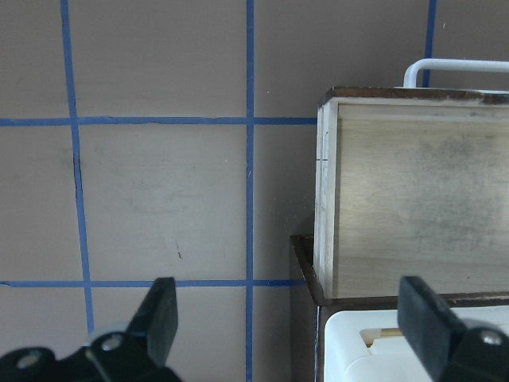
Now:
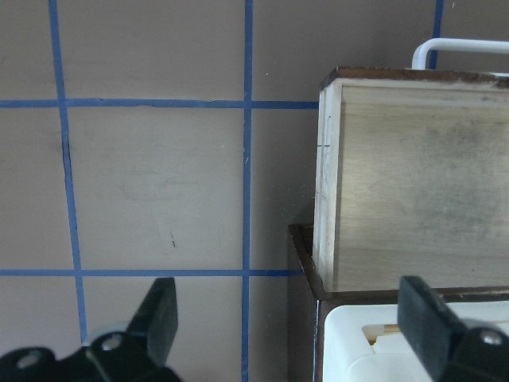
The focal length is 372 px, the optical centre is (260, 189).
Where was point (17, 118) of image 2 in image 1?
[31, 135]
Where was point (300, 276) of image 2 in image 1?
[301, 286]
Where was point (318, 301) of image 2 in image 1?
[318, 307]
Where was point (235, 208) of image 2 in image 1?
[238, 220]
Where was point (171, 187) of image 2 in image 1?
[177, 200]
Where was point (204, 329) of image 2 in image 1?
[209, 339]
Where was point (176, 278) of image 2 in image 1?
[182, 288]
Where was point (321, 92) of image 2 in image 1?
[319, 110]
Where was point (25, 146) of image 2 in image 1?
[38, 163]
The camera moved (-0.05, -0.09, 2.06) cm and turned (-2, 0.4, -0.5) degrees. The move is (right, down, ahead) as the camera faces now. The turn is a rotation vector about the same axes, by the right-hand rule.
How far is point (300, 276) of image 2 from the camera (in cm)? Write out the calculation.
Same point in image 1: (301, 286)
Lens distortion: small
With the camera's turn undone = (301, 286) rotated by (2, -0.4, 0.5) degrees = (297, 273)
Disparity in x = 297 − 300 = -3 px, too small to triangulate
Depth by eye ≈ 40.3 cm
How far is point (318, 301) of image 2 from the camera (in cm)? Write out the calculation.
Same point in image 1: (318, 307)
Lens distortion: small
With the camera's turn undone = (318, 307) rotated by (2, -0.4, 0.5) degrees = (314, 293)
Disparity in y = 293 − 301 = -8 px, too small to triangulate
Depth by eye ≈ 32.2 cm
